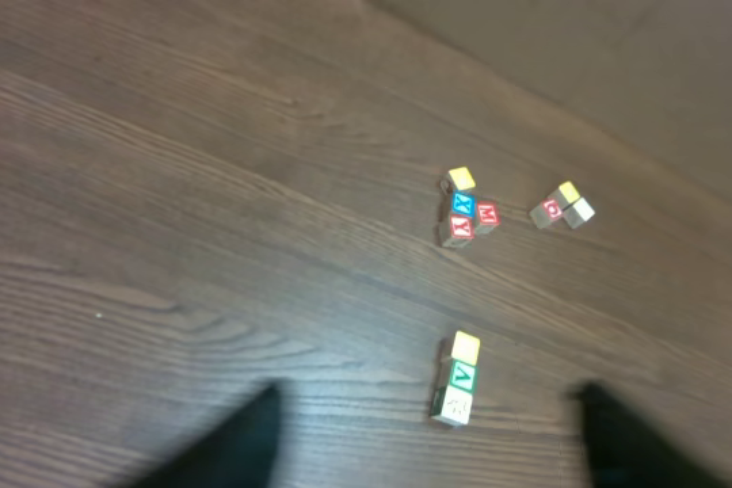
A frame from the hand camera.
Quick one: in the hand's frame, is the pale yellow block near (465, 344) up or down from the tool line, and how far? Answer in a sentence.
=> It's 0.232 m down in the gripper's frame.
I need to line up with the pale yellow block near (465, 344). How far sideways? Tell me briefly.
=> 0.038 m to the right or so.
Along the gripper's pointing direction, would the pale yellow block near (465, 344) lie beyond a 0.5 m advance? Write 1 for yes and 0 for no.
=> 0
